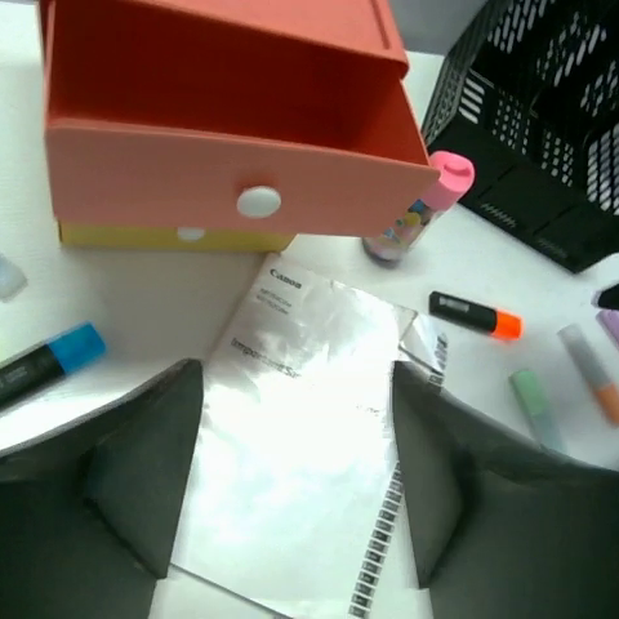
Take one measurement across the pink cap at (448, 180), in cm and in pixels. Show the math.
True span ≈ 4.7 cm
Edge pixels: (442, 211), (455, 154)
Span in the image = √((455 - 442)² + (211 - 154)²) = 58 px
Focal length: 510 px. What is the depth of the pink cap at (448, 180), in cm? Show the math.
Distance from the camera = focal length × true span / span in the image = 510 × 4.7 / 58 = 41.3 cm
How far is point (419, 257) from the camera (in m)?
0.54
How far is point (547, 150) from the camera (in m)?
0.72
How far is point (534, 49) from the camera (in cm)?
67.2
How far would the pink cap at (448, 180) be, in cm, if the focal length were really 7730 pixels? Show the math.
Distance from the camera = focal length × true span / span in the image = 7730 × 4.7 / 58 = 626.4 cm
